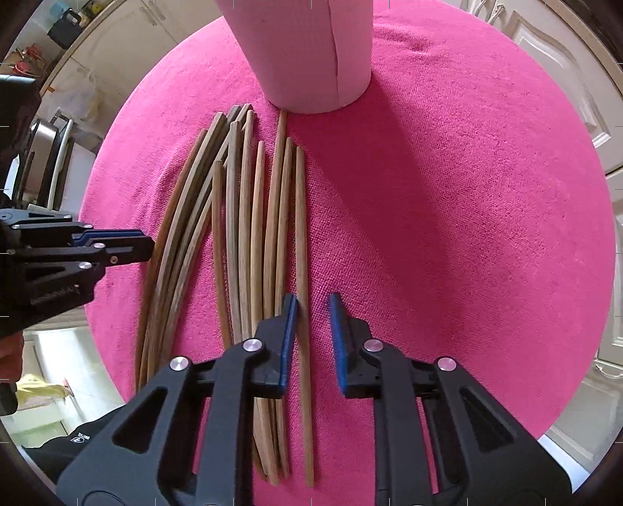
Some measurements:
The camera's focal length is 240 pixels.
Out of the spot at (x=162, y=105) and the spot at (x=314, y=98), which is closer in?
The spot at (x=314, y=98) is closer.
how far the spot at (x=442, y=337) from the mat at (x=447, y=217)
About 2.7 inches apart.
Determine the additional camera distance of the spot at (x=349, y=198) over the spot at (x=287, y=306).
by 0.8 inches
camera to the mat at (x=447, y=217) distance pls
Roughly 4.7 inches.
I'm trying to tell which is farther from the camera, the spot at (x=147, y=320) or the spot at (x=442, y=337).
The spot at (x=147, y=320) is deeper.
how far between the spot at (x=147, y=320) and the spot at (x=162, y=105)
Somewhere around 7.4 inches.
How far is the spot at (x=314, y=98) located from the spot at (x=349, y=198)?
~2.5 inches
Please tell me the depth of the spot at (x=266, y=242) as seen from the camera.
It's about 5.1 inches away.
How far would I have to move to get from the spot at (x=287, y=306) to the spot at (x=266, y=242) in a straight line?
Somewhere around 1.5 inches.
